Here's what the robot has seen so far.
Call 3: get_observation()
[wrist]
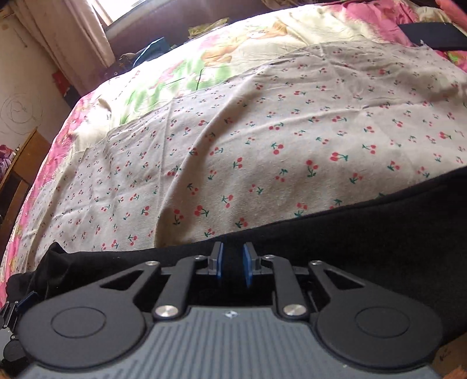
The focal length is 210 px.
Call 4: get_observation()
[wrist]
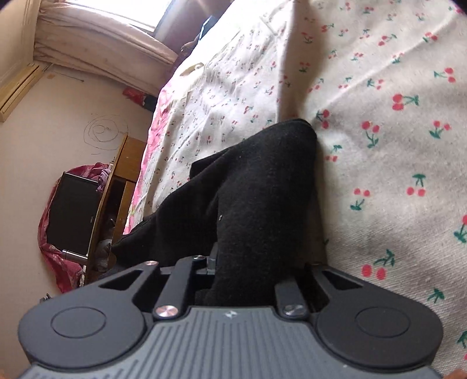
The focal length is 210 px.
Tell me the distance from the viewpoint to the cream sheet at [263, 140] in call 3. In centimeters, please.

24.1 cm

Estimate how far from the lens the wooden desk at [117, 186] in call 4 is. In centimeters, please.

130.8 cm

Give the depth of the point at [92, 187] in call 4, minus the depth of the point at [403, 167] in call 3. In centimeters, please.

132.4 cm

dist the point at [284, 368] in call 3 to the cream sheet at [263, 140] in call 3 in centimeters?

23.2 cm

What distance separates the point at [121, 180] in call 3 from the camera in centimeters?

34.0 cm

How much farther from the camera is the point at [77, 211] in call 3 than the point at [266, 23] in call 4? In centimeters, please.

11.9 cm

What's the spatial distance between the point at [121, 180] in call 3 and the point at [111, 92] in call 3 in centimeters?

64.7 cm

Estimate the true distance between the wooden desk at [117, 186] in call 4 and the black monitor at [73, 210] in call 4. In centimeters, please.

47.1 cm

